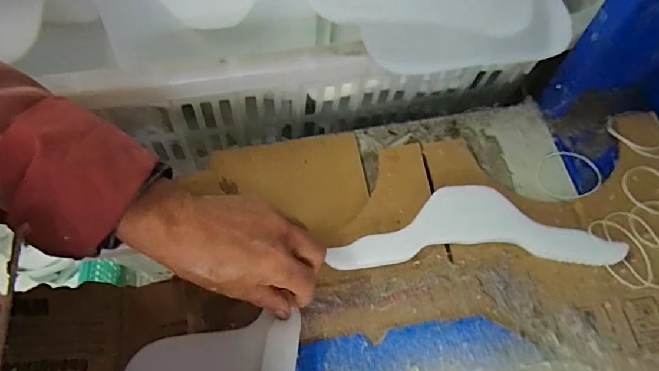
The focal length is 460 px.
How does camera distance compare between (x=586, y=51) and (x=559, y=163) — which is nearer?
(x=586, y=51)

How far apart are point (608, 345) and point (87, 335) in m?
0.44

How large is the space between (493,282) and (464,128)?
16.9 cm

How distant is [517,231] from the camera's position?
41.9 cm

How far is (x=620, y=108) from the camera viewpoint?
510mm

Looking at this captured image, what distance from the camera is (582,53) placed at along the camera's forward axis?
0.44 m

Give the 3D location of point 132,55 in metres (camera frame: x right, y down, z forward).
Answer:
(-0.173, -0.115, 0.404)

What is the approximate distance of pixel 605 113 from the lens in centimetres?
50.6

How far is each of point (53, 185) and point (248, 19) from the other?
250mm

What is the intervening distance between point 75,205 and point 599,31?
43.8 centimetres

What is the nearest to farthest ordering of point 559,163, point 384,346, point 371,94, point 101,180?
point 101,180 → point 384,346 → point 559,163 → point 371,94

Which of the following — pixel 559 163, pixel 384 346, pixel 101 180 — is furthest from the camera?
pixel 559 163

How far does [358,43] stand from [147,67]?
0.18 meters

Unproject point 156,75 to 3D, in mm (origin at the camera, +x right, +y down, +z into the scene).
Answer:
(-145, -92, 385)

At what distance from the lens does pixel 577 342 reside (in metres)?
0.39

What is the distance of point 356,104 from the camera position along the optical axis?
531 millimetres

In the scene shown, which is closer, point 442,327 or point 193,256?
point 193,256

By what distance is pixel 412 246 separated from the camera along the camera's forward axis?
420 mm

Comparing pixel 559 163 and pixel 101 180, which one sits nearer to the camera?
pixel 101 180

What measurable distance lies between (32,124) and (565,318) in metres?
0.44

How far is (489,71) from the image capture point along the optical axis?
1.732ft

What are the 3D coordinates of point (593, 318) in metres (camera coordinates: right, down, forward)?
(0.224, 0.114, 0.406)

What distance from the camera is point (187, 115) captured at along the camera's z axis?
1.571 feet
